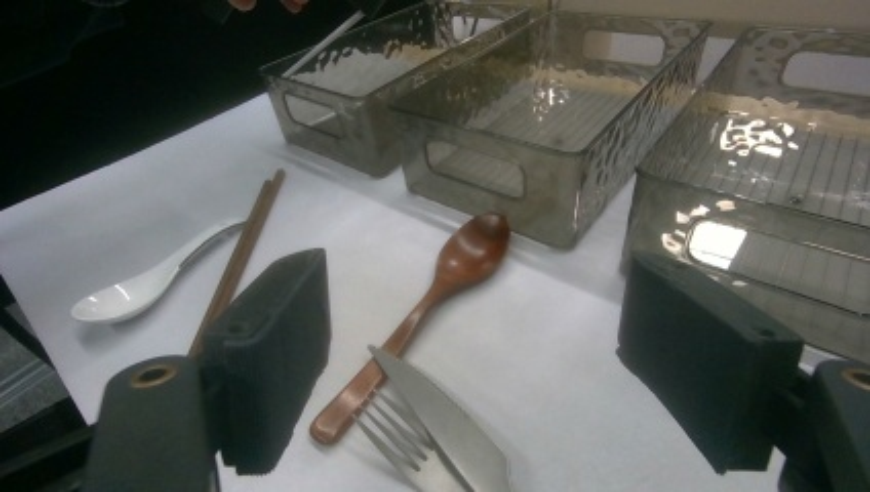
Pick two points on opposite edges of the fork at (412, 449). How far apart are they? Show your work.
Physical size ≈ 2.2 cm
Edge pixels: (394, 465), (430, 435)
Size in pixels = √((430 − 394)² + (465 − 435)²) = 47 px
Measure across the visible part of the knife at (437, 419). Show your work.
Physical size ≈ 1.8 cm
Edge pixels: (426, 429), (457, 405)
Size in pixels = √((457 − 426)² + (429 − 405)²) = 39 px
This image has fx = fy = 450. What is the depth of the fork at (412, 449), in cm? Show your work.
Depth = focal length × physical size ÷ size in pixels = 450 × 2.2 ÷ 47 = 21.1 cm
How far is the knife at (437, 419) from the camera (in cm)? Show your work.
Depth = focal length × physical size ÷ size in pixels = 450 × 1.8 ÷ 39 = 20.8 cm
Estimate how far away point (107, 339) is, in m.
0.29
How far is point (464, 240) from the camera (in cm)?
29.5
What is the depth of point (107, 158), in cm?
55.0
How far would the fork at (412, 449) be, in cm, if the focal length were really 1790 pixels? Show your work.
Depth = focal length × physical size ÷ size in pixels = 1790 × 2.2 ÷ 47 = 83.8 cm
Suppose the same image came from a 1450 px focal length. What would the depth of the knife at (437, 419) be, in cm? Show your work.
Depth = focal length × physical size ÷ size in pixels = 1450 × 1.8 ÷ 39 = 66.9 cm
